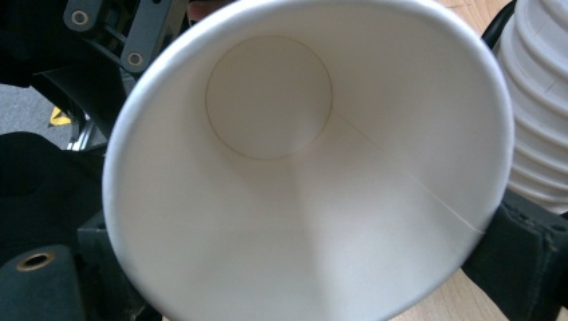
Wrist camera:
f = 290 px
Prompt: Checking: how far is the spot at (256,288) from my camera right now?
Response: 8.2cm

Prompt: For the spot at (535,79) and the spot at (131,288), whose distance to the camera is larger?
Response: the spot at (535,79)

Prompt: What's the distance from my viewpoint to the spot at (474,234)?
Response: 7.3cm

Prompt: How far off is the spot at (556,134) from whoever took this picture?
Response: 11.0cm

